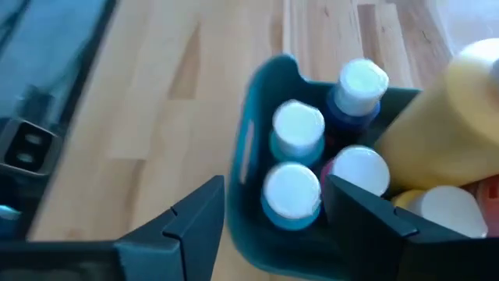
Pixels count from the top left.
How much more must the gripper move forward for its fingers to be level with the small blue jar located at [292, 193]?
Around 1.1 cm forward.
